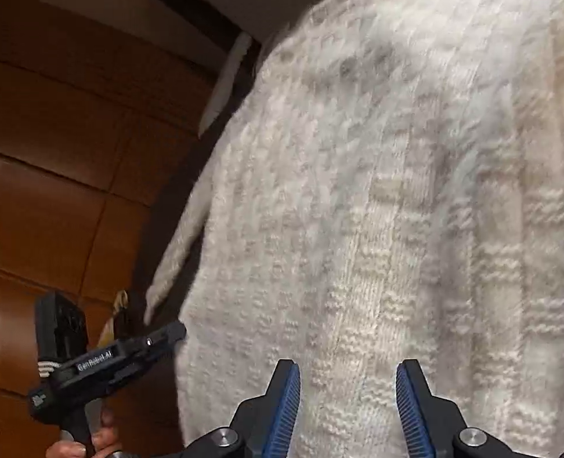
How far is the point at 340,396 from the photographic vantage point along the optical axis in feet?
0.544

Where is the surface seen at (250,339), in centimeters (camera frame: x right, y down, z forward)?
(-2.4, 8.1, 25.5)

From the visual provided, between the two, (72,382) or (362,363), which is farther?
(72,382)

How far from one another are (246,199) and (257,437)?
277 millimetres

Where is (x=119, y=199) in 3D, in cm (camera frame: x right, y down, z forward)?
(-63.6, -12.7, 128.9)

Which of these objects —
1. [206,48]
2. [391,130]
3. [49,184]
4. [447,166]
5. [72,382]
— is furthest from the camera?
[206,48]

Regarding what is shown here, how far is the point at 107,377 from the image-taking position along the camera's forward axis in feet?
0.932

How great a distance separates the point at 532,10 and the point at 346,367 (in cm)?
22.3

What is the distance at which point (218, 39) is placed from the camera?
47.38 inches

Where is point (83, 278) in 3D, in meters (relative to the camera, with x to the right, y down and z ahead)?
(-0.727, 0.153, 1.149)

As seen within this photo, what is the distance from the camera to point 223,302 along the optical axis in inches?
12.24

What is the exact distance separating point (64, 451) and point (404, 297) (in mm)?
323

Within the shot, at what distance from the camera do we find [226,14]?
3.504 ft

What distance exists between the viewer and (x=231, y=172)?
38.4cm

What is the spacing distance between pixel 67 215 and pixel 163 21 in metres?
0.927

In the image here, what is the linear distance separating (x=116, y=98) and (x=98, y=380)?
1.396 m

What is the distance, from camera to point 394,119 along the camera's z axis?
204mm

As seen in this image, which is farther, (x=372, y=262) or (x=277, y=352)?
(x=277, y=352)

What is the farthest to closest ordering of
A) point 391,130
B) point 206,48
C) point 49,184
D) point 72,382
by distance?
point 206,48 > point 49,184 > point 72,382 > point 391,130

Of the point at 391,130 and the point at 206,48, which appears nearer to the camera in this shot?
the point at 391,130

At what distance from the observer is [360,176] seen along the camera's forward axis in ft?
0.699

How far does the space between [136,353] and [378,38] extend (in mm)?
351

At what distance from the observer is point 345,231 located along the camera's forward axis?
0.676 feet
